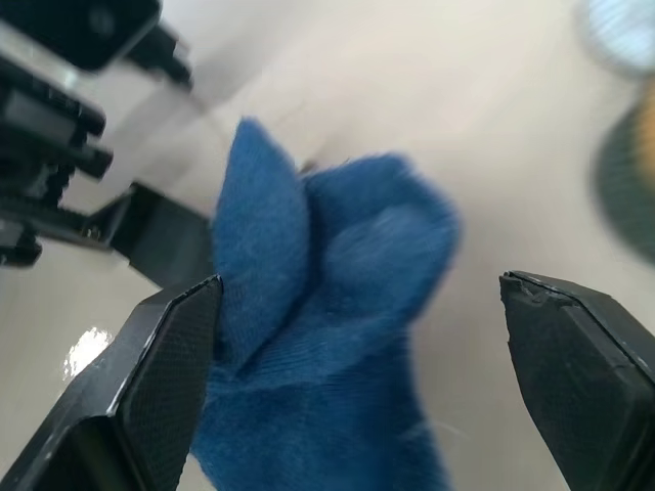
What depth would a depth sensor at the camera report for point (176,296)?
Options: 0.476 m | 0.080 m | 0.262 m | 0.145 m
0.080 m
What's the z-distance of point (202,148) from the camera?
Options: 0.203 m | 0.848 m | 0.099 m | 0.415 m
0.203 m
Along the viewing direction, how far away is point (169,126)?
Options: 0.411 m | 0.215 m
0.215 m
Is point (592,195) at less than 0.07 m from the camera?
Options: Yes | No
No
